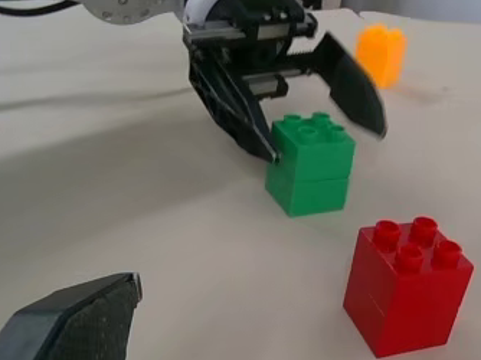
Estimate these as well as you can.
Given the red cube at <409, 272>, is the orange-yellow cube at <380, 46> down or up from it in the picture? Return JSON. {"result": "up"}
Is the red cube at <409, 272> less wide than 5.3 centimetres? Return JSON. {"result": true}
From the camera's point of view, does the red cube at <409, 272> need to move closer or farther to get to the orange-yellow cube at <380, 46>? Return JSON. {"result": "farther"}
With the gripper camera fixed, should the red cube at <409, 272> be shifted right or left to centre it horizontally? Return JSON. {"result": "left"}
